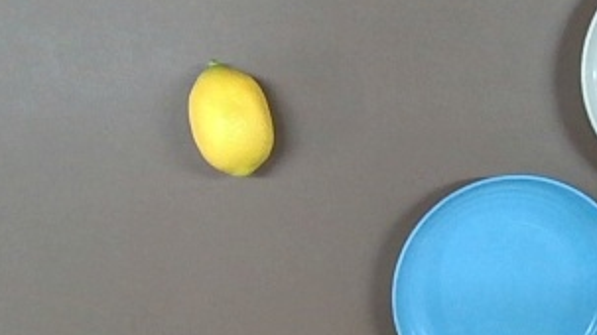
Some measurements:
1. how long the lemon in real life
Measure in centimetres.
9 cm
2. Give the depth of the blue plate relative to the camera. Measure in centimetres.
64 cm
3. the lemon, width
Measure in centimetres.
6 cm
